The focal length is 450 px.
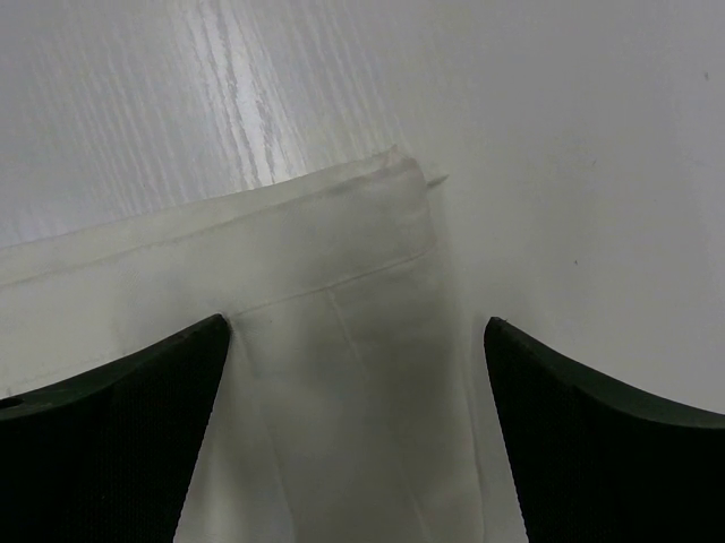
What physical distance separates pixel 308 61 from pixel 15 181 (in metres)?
0.102

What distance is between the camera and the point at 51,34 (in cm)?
13.7

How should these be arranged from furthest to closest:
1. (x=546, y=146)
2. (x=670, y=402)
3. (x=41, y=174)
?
(x=546, y=146), (x=41, y=174), (x=670, y=402)

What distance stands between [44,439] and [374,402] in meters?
0.111

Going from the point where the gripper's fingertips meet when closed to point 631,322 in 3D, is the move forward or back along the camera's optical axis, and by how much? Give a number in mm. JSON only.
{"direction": "forward", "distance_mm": 24}

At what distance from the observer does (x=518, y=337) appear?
0.120 meters

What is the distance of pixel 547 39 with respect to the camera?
158 mm

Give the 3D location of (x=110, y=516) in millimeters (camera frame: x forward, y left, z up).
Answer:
(83, 49, -47)

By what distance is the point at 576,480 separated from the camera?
81mm

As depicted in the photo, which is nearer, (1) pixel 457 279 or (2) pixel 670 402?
(2) pixel 670 402

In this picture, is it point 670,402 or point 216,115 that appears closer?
point 670,402

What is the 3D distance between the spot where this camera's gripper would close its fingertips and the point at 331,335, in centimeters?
1.3

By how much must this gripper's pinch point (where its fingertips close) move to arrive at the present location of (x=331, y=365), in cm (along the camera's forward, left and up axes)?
(1.0, 0.9, -1.6)

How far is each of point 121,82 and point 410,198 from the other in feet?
0.333

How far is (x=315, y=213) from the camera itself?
15.3 cm

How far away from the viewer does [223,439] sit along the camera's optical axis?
15.5 cm

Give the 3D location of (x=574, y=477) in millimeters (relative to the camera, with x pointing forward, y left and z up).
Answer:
(81, -37, -39)

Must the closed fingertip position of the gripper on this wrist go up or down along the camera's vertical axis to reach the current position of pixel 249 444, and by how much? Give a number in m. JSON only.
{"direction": "down", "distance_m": 0.044}

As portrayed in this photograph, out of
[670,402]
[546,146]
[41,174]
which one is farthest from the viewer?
[546,146]

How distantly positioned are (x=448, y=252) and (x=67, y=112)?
0.438 feet

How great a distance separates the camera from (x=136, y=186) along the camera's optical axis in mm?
145

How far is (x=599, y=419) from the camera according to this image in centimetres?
7.2

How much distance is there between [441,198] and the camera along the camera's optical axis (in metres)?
0.158

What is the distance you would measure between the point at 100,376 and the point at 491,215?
12.8cm

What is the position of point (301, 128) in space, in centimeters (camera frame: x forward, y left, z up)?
(15.0, 2.4, 4.7)

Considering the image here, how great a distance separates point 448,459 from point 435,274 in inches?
2.80
